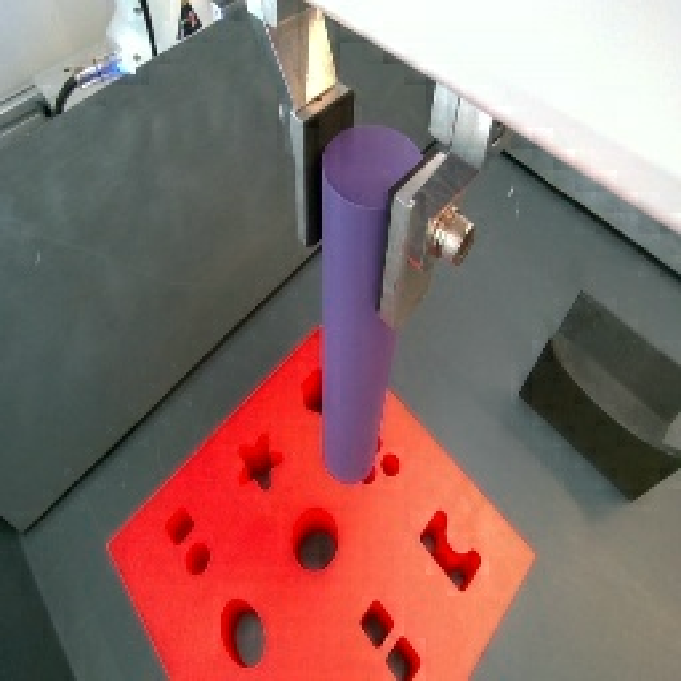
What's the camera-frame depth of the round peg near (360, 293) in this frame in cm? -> 14.8
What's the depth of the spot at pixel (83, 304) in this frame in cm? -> 36.7
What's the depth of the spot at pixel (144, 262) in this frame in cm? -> 39.1
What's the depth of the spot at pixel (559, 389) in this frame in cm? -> 37.4
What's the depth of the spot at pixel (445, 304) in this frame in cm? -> 46.5
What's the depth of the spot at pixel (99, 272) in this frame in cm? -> 37.2
